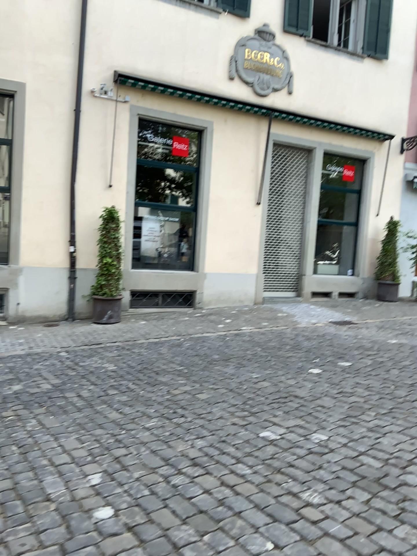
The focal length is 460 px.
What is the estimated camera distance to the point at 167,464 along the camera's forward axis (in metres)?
2.92

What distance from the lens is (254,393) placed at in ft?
14.3

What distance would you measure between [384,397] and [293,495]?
2.01 meters

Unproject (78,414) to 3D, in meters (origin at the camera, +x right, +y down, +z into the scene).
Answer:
(-1.11, 1.17, 3.87)

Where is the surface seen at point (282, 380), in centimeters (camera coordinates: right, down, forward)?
(76, 108, 477)

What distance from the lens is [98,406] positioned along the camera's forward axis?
4.08 meters

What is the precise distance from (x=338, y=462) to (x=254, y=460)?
533 mm

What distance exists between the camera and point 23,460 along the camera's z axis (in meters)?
3.03

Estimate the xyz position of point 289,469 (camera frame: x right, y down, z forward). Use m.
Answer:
(0.49, 1.19, 2.83)

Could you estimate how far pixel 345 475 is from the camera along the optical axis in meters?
2.74

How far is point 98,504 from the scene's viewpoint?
248 cm

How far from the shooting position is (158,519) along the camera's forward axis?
2.33 meters

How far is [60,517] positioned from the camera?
2.37m

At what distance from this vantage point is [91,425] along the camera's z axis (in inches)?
142
